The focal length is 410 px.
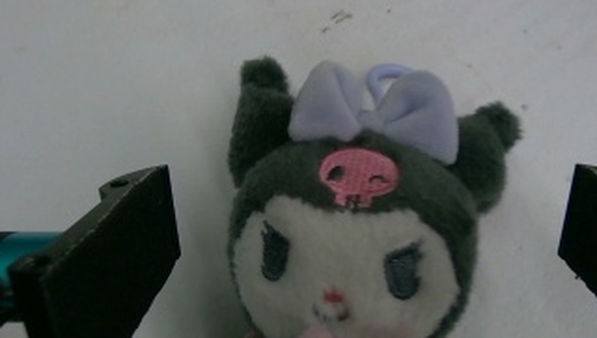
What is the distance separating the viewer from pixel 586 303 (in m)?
0.13

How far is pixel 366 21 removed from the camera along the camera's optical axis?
6.72 inches

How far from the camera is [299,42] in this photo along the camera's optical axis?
16.8 centimetres

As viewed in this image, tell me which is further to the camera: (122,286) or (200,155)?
(200,155)

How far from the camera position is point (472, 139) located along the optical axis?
0.12 m

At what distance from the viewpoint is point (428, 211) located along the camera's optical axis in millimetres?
89

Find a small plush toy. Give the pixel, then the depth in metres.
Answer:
[353,236], 0.087 metres

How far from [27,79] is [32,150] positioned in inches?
1.25

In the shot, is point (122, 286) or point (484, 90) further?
point (484, 90)

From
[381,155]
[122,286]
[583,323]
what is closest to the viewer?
[122,286]

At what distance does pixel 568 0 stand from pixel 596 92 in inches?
1.87

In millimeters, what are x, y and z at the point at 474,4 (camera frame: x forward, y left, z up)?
(173, -78, 73)

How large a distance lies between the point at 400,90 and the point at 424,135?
0.046ft

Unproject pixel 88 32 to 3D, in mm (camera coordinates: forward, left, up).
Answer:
(172, 86, 56)

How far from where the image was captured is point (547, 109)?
0.505 feet

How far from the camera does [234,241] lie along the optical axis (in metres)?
0.10

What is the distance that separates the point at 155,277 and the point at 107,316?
0.01m

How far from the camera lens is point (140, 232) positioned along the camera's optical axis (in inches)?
3.16
